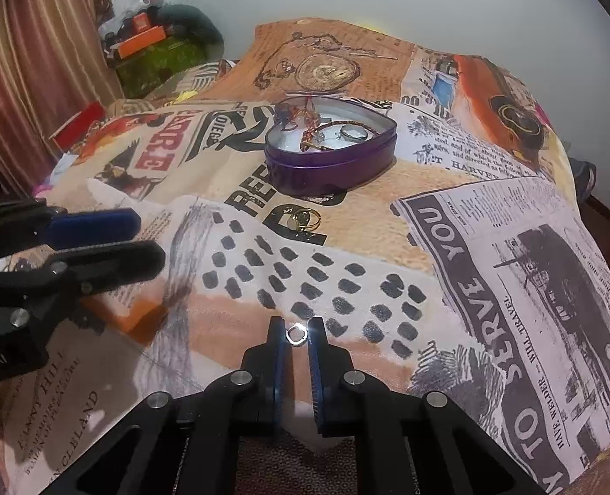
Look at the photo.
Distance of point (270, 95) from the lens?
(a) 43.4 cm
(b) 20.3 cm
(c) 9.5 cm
a
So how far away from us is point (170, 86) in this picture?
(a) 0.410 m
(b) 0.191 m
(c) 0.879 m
c
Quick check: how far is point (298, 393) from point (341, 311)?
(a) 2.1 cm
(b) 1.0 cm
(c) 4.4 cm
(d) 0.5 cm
c
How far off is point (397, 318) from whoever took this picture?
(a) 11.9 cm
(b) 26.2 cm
a
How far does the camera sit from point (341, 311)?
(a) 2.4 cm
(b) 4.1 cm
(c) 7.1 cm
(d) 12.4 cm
d
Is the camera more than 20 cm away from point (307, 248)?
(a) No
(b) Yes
a
